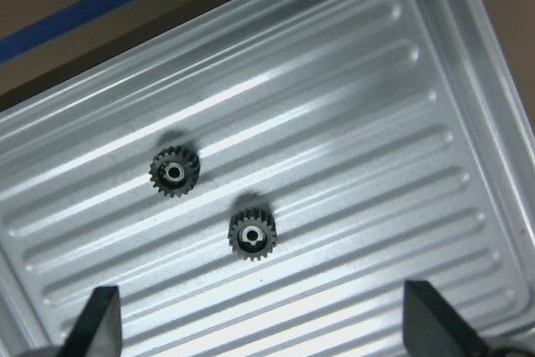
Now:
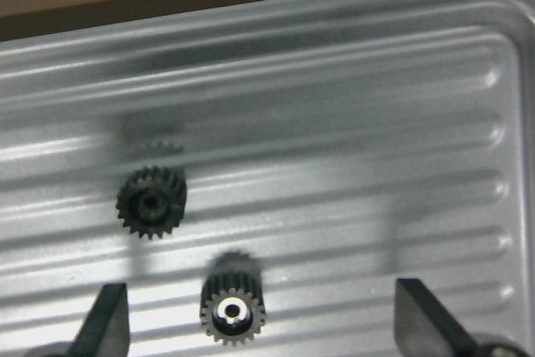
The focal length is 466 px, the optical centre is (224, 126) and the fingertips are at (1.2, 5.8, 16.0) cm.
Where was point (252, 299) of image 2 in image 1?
[261, 222]
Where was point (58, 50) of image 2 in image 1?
[86, 84]
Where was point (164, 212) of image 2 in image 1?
[184, 176]
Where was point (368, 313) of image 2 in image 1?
[358, 216]
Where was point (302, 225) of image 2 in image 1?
[288, 161]
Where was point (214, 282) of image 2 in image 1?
[235, 218]
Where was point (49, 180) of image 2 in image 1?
[103, 175]
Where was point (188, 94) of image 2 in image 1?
[180, 90]
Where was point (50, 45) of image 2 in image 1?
[80, 82]
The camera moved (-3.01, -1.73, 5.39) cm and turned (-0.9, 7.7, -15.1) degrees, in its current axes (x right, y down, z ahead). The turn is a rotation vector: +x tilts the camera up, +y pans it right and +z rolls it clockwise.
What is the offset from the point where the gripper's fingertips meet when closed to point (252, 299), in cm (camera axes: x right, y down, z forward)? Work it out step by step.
Same point in image 1: (261, 222)
Lens distortion: small
Corrected for the turn = (261, 222) rotated by (0.9, -7.7, 15.1) degrees = (174, 213)
Shift in y = 213 - 299 = -86 px
Pixels from centre = 213 - 126 = 87 px
Depth = (focal length · move down - pixels from centre · move ahead) / shift = (466 · (-1.73) - 87 · 5.39) / (-86) = (-806.18 - 468.93) / (-86) = -1275.11 / (-86) = 14.8 cm
Right of the camera = (x - centre x) · depth / focal length = (252 - 224) · 14.8 / 466 = 0.9 cm
Down from the camera = (y - centre y) · depth / focal length = (299 - 126) · 14.8 / 466 = 5.5 cm
From the fingertips = (right, down, depth) - fingertips = (0.9, 5.5, 14.8) - (1.2, 5.8, 16.0) = (-0.3, -0.3, -1.2) cm
Between the fingers? yes
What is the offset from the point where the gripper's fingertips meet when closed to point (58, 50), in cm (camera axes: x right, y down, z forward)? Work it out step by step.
Same point in image 1: (86, 84)
Lens distortion: small
Corrected for the turn = (86, 84) rotated by (0.9, -7.7, 15.1) degrees = (33, 30)
Shift in x = 33 - 58 = -25 px
Pixels from centre = 33 - 224 = -191 px
Depth = (focal length · move right - pixels from centre · move ahead) / shift = (466 · (-3.01) - (-191) · 5.39) / (-25) = (-1402.66 - (-1029.49)) / (-25) = -373.17 / (-25) = 14.9 cm
Right of the camera = (x - centre x) · depth / focal length = (58 - 224) · 14.9 / 466 = -5.3 cm
Down from the camera = (y - centre y) · depth / focal length = (50 - 126) · 14.9 / 466 = -2.4 cm
From the fingertips = (right, down, depth) - fingertips = (-5.3, -2.4, 14.9) - (1.2, 5.8, 16.0) = (-6.5, -8.2, -1.1) cm
Between the fingers? no
